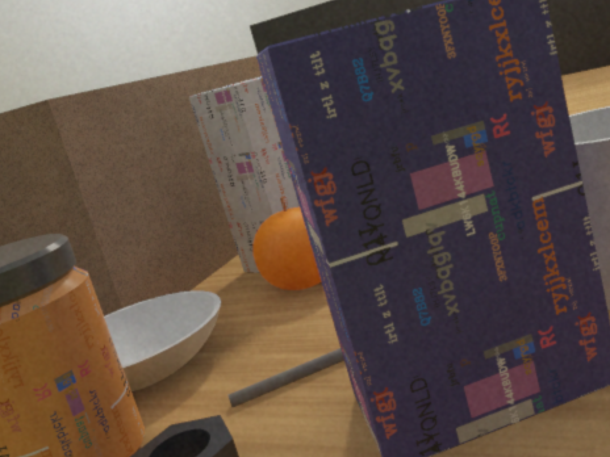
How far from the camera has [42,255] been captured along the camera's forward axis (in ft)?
0.89

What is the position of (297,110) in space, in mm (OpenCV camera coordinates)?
(-2, -38, 207)

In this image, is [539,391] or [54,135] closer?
[539,391]

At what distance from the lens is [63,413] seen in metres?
0.27

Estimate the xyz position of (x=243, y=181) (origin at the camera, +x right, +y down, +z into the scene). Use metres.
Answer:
(-0.046, -0.036, 0.489)

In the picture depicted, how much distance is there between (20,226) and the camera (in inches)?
18.79

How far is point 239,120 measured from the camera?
46.5cm

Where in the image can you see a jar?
(29, 374)

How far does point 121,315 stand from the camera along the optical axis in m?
0.44

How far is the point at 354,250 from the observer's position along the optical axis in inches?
8.64

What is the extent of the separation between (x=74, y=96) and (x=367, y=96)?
30.0cm

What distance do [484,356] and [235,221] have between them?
31.0 centimetres

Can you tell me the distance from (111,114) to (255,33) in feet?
3.44

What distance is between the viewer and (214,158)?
1.653 ft

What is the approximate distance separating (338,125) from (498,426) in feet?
0.42

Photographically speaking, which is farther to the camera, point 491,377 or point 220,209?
point 220,209

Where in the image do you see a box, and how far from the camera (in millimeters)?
(446, 216), 221 millimeters

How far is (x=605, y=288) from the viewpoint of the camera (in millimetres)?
298
